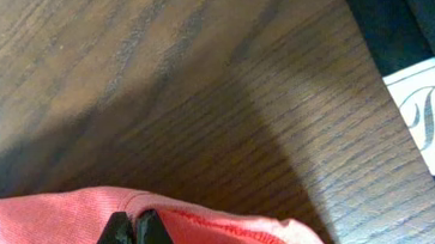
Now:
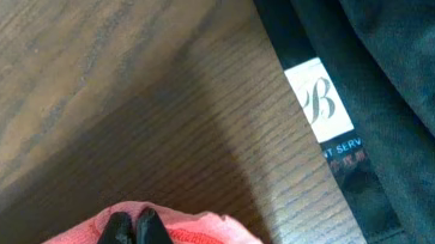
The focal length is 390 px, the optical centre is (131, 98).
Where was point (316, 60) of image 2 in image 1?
[433, 62]
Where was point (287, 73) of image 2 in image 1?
[386, 80]
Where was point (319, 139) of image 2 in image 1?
[432, 170]
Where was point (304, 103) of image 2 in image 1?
[412, 120]
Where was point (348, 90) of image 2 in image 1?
out of view
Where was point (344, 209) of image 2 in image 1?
out of view
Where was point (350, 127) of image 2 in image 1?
out of view
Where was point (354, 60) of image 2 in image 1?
out of view
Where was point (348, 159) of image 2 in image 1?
out of view
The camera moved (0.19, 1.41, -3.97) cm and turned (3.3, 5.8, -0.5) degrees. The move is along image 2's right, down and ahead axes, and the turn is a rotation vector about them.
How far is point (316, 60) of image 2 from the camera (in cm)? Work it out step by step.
Same point in image 1: (433, 62)
Lens distortion: small
Corrected for the turn = (433, 62) rotated by (-3.3, -5.8, 0.5) degrees = (374, 89)
Parallax in x = 374 - 316 = 58 px
Pixels from centre = 374 - 131 = 243 px
Depth = (focal length * move right - pixels from centre * move ahead) / parallax = (390 * 0.19 - 243 * (-3.97)) / 58 = (74.1 - (-964.71)) / 58 = 1038.81 / 58 = 17.9 cm
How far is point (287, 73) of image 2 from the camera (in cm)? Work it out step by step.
Same point in image 1: (386, 80)
Lens distortion: small
Corrected for the turn = (386, 80) rotated by (-3.3, -5.8, 0.5) degrees = (333, 105)
Parallax in x = 333 - 287 = 46 px
Pixels from centre = 333 - 131 = 202 px
Depth = (focal length * move right - pixels from centre * move ahead) / parallax = (390 * 0.19 - 202 * (-3.97)) / 46 = (74.1 - (-801.94)) / 46 = 876.04 / 46 = 19.0 cm
